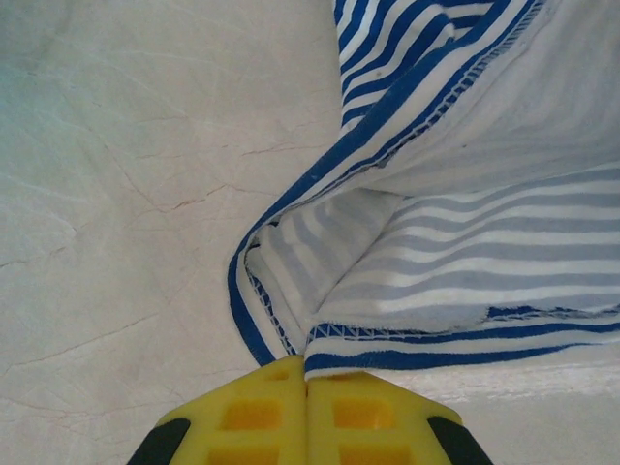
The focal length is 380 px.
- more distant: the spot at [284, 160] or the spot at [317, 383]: spot at [284, 160]
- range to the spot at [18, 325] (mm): 197
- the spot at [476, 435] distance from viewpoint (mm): 162
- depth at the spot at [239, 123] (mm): 171
